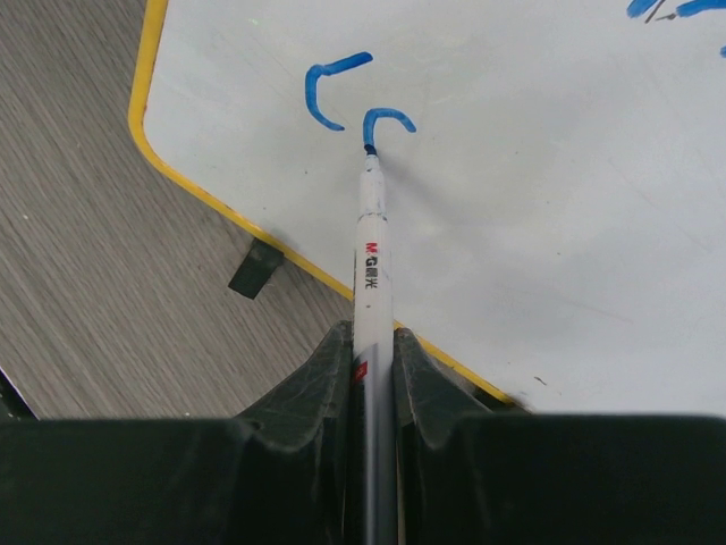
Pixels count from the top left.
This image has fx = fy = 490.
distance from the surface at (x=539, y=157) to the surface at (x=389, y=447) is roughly 96mm
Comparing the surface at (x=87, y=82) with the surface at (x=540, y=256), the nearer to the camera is the surface at (x=540, y=256).
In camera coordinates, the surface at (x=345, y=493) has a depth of 97mm.
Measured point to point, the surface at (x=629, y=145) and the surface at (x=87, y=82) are 217mm apart.
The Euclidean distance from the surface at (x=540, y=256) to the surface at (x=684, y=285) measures 48mm.
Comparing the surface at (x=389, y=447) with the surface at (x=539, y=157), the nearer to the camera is the surface at (x=389, y=447).
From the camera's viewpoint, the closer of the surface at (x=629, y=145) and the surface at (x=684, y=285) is the surface at (x=629, y=145).
